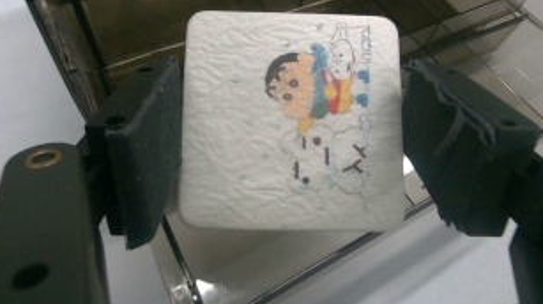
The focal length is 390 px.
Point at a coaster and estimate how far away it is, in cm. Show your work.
Position in the image: (290, 154)
Opposite edges: (184, 120), (399, 123)
Size in the image = sqrt((399 - 184)**2 + (123 - 120)**2) = 215 px
Actual size ~ 5.1 cm
Depth = focal length * actual size / size in the image = 390 * 5.1 / 215 = 9.3 cm
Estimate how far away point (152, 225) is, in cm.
7.4
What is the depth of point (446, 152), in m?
0.08
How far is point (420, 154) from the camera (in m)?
0.09
